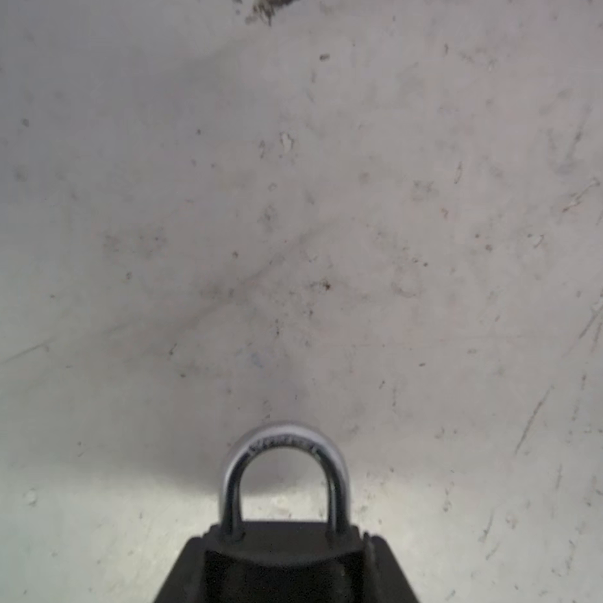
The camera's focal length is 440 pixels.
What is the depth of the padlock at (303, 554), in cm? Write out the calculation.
True span ≈ 3.1 cm
Endpoints: (206, 558), (363, 552)
Span in pixels = √((363 - 206)² + (558 - 552)²) = 157 px
Distance = focal length × true span / span in pixels = 440 × 3.1 / 157 = 8.7 cm
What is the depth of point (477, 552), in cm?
13.4
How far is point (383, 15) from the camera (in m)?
0.115
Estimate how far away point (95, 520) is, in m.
0.121
